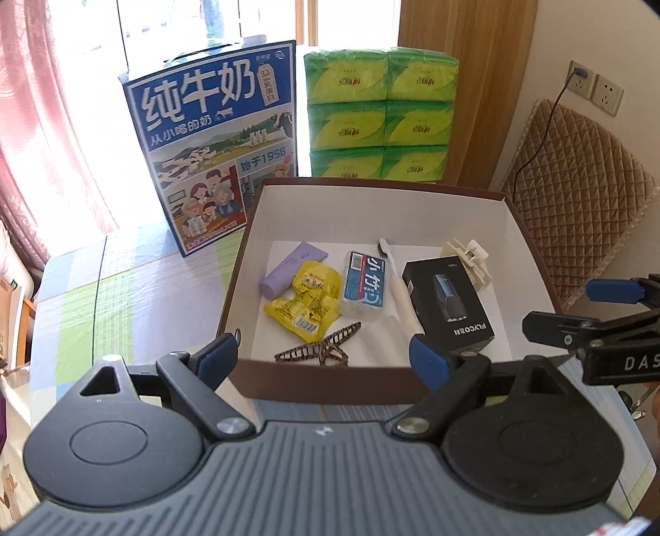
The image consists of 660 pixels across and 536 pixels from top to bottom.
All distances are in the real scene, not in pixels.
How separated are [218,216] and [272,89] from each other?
0.20m

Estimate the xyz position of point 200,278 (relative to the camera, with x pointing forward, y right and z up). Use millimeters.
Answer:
(425, -181, -23)

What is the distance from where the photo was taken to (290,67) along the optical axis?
352mm

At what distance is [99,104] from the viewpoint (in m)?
0.88

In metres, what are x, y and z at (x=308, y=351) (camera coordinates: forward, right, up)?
(0.346, -0.018, -0.103)

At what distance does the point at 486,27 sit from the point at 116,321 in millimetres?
941

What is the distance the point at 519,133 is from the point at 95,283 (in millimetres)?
1138

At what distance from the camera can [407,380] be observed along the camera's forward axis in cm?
24.0

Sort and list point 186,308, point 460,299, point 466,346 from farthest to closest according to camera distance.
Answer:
point 186,308 > point 460,299 > point 466,346

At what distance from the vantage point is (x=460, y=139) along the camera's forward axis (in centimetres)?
72.7

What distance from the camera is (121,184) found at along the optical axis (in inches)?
45.45

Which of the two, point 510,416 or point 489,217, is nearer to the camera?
point 510,416

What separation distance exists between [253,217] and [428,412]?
317 mm

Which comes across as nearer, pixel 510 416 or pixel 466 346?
pixel 510 416

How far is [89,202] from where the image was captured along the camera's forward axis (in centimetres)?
111.8

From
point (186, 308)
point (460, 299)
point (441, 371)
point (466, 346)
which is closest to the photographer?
point (441, 371)

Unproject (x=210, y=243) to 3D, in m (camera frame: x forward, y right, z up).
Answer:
(0.466, -0.181, 0.031)

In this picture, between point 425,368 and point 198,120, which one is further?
point 198,120

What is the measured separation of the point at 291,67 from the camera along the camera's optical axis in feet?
1.16

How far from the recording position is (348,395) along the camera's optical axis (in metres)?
0.28

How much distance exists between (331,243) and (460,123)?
52.0 centimetres

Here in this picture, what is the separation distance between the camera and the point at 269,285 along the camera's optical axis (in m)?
0.38

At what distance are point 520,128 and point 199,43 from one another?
1.64 metres
